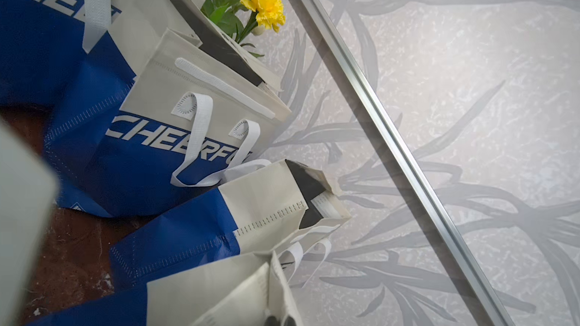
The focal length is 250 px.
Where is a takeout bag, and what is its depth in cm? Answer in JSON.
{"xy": [277, 208], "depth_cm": 25.9}
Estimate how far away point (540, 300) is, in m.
0.47
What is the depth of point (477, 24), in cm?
46.5
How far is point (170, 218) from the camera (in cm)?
28.7
